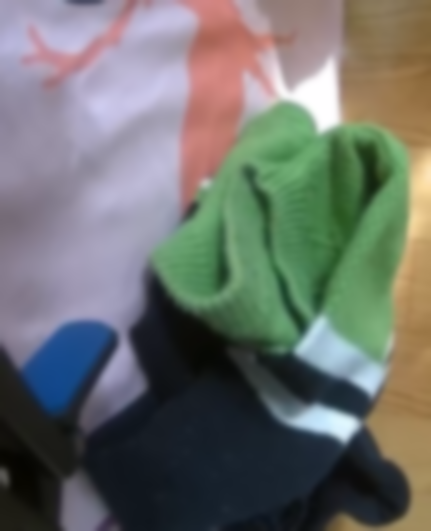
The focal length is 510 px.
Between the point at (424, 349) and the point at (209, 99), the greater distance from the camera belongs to the point at (424, 349).
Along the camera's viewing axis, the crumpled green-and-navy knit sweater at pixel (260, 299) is 21.3 centimetres out.
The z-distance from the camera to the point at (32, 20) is 15.1 centimetres.
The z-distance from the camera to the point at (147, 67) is 20.5 centimetres.
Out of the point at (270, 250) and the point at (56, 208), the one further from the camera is the point at (270, 250).
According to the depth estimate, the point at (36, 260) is 17.6 centimetres from the camera.
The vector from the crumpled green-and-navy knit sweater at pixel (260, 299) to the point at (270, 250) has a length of 3.5 centimetres.
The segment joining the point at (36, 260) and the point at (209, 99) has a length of 12.9 centimetres.
